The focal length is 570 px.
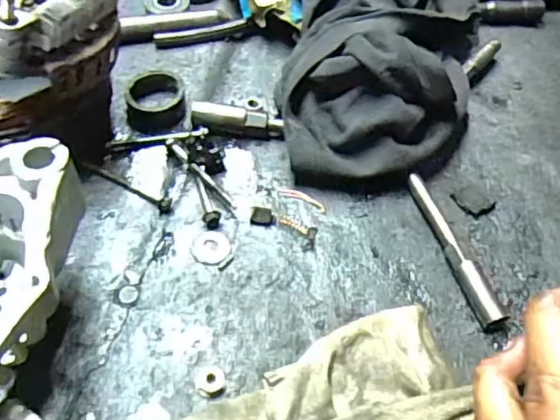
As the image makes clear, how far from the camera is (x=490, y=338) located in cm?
30.5

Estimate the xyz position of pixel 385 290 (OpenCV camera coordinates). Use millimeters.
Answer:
(58, 44, 316)

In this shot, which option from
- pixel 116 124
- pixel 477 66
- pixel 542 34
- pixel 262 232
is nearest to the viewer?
pixel 262 232

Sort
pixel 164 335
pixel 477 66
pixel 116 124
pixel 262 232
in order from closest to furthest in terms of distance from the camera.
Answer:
pixel 164 335, pixel 262 232, pixel 116 124, pixel 477 66

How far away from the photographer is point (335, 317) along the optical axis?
0.984 feet

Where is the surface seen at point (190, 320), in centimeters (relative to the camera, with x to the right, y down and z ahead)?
(-4.6, 5.7, 29.0)

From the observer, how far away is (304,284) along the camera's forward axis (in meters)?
0.311

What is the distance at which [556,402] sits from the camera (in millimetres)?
176

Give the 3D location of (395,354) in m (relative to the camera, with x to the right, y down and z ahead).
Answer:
(0.055, 0.070, 0.276)

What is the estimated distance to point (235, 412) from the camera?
0.855ft

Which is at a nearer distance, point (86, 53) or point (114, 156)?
point (86, 53)

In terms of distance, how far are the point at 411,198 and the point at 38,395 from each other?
0.234 meters

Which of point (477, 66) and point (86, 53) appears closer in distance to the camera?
point (86, 53)

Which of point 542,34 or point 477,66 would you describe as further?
point 542,34

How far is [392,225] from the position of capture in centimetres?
34.3

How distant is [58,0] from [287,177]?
16.3cm

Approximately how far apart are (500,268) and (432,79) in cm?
11.6

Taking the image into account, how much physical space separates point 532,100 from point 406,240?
16.0 cm

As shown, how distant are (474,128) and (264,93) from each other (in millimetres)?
146

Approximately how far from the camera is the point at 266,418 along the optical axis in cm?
25.8

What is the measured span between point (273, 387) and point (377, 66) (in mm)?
184

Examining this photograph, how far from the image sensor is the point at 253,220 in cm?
33.1

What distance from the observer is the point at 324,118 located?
1.151 feet
